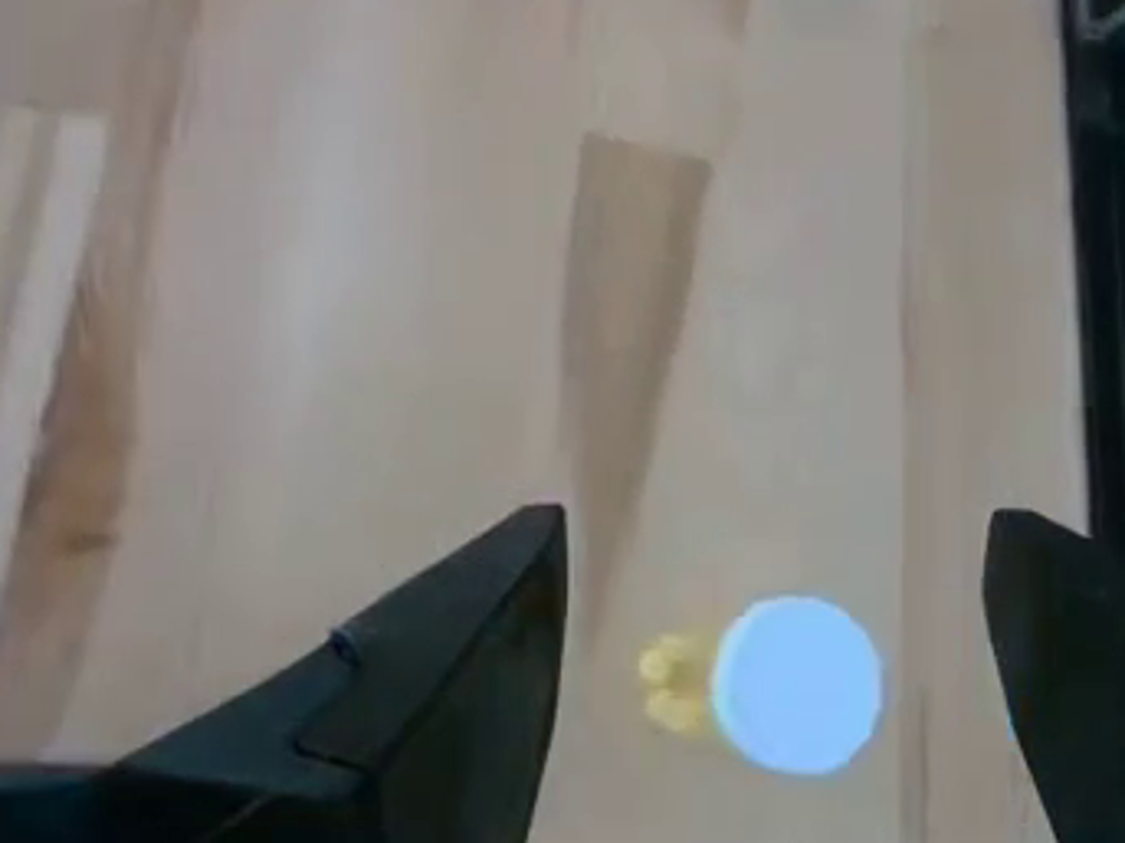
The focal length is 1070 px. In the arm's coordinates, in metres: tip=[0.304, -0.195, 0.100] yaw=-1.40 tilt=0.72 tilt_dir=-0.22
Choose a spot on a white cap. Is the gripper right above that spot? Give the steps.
White cap: at (772, 687)
Where the gripper would land: (570, 637)
Offset right in the image ≈ 0.018 m
Offset up in the image ≈ -0.011 m
Image right, in the arm's axes = (cos(yaw), sin(yaw)) = (cos(-1.40), sin(-1.40)) = (0.170, -0.985)
Image up, in the arm's axes = (-sin(yaw), cos(yaw)) = (0.985, 0.170)
Move = offset right × image right + offset up × image up = 0.018 × (0.170, -0.985) + (-0.011) × (0.985, 0.170) = (-0.008, -0.020) m
Goal = tip + move = (0.304, -0.195) + (-0.008, -0.020) = (0.296, -0.215) m
Distance to move = √((-0.008)² + (-0.020)²) = 0.022 m
Lined up (within 0.02 m)? 0.022 ≥ 0.02, so no
